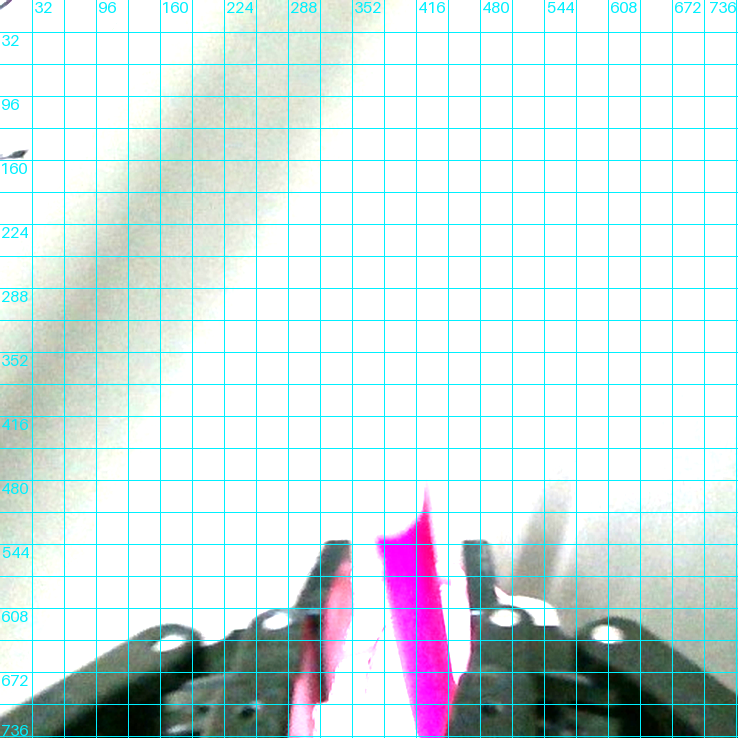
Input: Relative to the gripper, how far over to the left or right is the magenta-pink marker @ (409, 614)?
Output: 3 mm right
